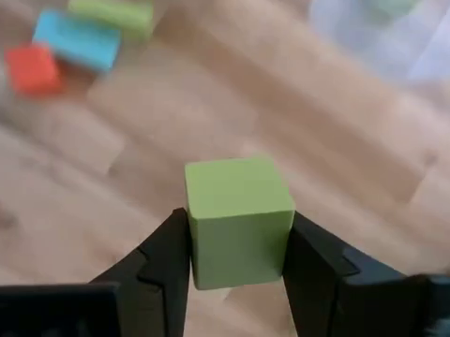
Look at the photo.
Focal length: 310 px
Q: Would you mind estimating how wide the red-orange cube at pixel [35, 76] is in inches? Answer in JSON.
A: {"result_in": 1.4}
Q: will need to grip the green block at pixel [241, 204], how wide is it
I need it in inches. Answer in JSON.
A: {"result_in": 1.1}
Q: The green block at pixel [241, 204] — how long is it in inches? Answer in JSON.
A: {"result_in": 1.6}
